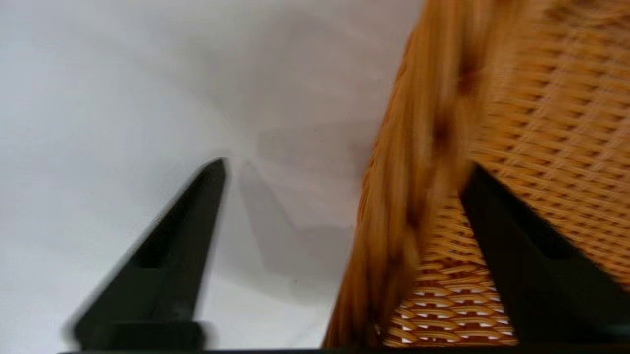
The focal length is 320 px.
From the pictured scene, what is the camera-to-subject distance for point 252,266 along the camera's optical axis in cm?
17.2

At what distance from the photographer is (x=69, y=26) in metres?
0.111

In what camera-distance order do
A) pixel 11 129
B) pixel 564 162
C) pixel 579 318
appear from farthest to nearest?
pixel 564 162
pixel 11 129
pixel 579 318

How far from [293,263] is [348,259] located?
0.031 meters

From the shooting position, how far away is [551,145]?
143 mm

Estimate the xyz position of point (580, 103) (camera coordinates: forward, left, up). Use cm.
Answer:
(13.5, -11.2, 3.4)

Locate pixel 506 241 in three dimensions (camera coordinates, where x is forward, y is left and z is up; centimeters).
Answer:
(9.2, -5.4, -1.7)

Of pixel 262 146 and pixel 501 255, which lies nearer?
pixel 501 255

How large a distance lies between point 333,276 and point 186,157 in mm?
104

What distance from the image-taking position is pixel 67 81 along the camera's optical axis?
0.389 feet

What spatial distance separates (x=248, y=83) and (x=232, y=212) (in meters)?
0.062

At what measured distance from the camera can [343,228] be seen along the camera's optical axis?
169 millimetres

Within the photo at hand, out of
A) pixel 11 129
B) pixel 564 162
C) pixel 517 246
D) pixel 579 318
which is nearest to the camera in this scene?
pixel 579 318

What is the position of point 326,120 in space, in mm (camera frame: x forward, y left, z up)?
(141, -3, 27)

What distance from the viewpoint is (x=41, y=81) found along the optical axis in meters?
0.117

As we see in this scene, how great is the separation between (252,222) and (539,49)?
0.479 feet

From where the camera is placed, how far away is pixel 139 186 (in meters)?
0.142

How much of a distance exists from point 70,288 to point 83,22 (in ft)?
0.425

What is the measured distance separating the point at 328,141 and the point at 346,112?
1.5 centimetres

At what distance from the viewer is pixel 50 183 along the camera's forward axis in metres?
0.135

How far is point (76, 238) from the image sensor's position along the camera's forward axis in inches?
5.84

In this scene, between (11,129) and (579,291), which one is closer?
(579,291)
